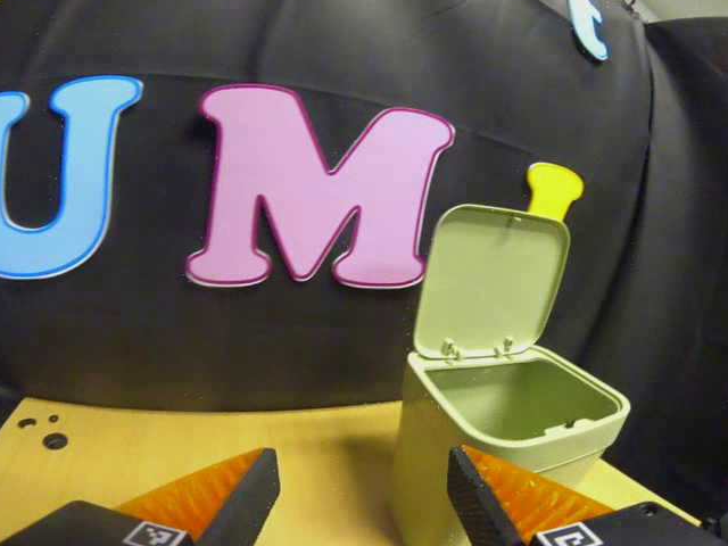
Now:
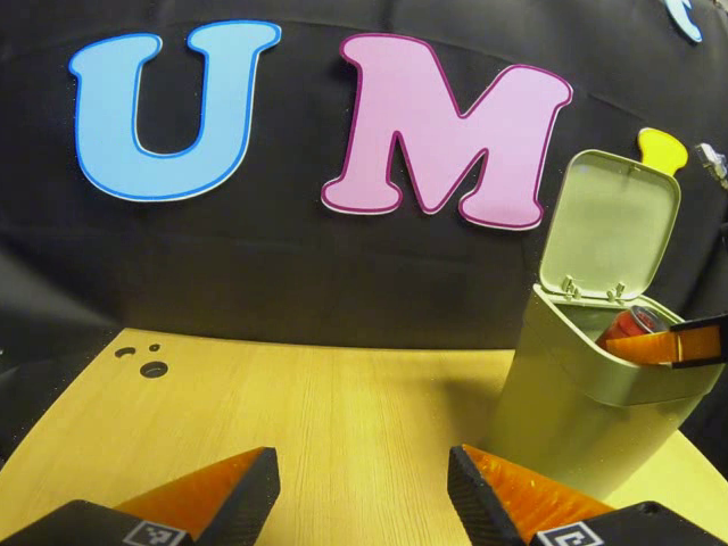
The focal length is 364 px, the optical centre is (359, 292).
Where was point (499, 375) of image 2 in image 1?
[393, 434]
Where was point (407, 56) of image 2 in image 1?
[271, 108]
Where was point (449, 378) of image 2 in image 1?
[347, 436]
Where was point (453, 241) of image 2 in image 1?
[331, 304]
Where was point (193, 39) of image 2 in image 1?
[56, 98]
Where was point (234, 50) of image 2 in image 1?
[94, 111]
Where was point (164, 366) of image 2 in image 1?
[64, 438]
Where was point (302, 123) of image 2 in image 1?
[162, 190]
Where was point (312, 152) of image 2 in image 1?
[177, 221]
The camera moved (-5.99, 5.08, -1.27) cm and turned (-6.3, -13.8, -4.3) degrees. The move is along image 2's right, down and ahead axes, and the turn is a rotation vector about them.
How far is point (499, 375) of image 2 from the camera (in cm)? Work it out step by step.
Match in image 1: (393, 434)
Lens distortion: too large to triangulate
Depth by eye ≈ 63.8 cm
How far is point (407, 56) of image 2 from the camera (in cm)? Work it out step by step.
Match in image 1: (271, 108)
Lens distortion: too large to triangulate
Depth by eye ≈ 39.2 cm
